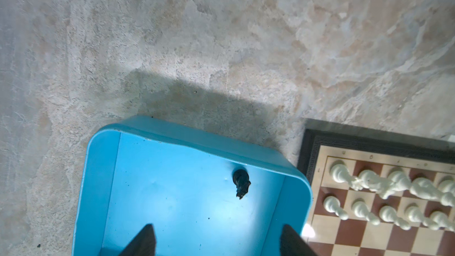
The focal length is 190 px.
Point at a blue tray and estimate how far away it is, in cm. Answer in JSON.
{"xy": [160, 168], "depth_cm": 20.5}
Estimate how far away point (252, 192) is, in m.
0.212
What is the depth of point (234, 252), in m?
0.224
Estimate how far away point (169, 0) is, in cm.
18.0
